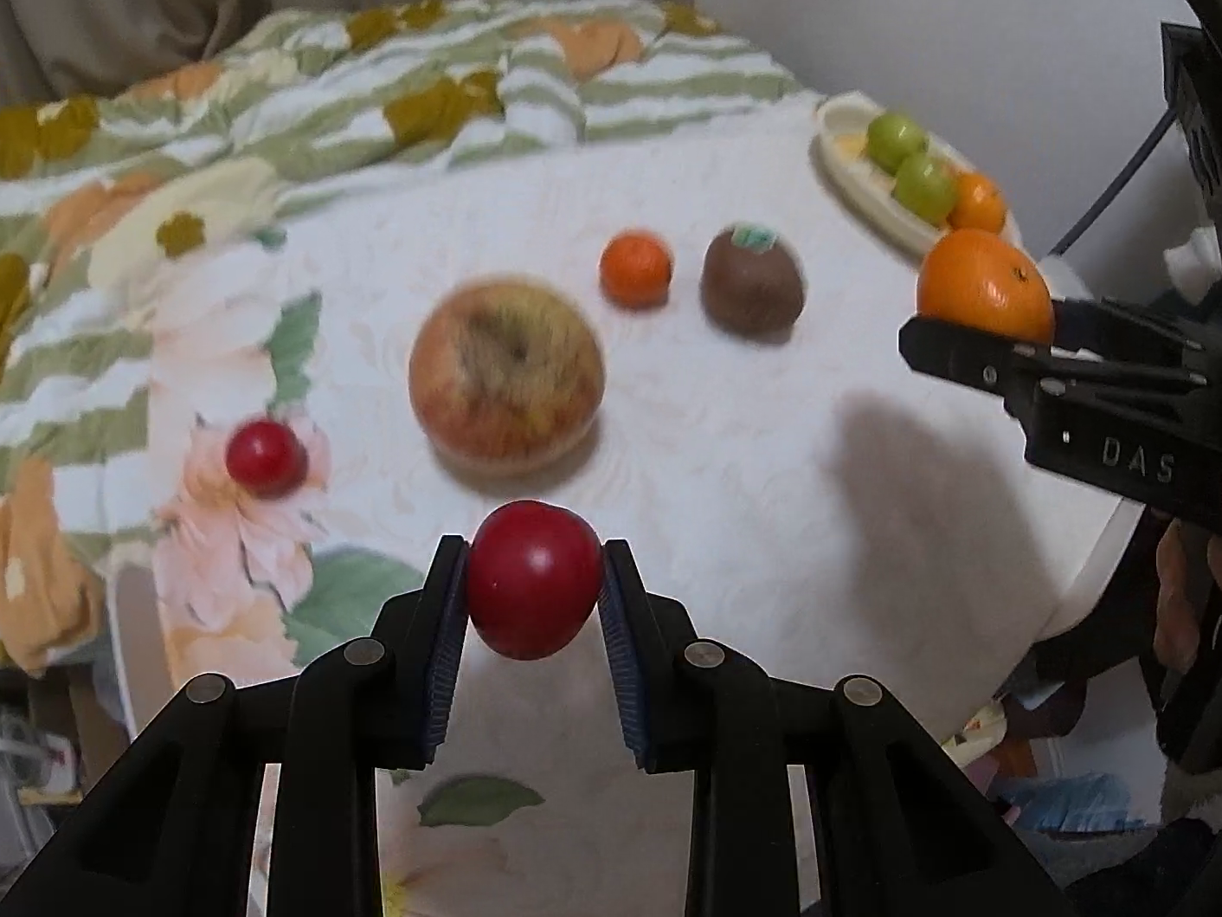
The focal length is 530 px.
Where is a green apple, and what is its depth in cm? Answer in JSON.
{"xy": [892, 135], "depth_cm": 31.2}
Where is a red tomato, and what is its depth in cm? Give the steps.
Pixel: (537, 558)
Endpoints: (468, 564), (597, 600)
Span in the image = √((597 - 468)² + (600 - 564)²) = 134 px
Physical span ≈ 2.8 cm
Depth = focal length × physical span / span in the image = 530 × 2.8 / 134 = 11.1 cm
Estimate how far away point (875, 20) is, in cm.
65.8
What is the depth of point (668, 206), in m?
0.30
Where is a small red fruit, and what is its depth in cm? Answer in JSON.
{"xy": [267, 460], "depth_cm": 19.2}
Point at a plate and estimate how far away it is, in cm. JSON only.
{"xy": [844, 119], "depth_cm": 35.0}
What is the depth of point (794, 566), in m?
0.20
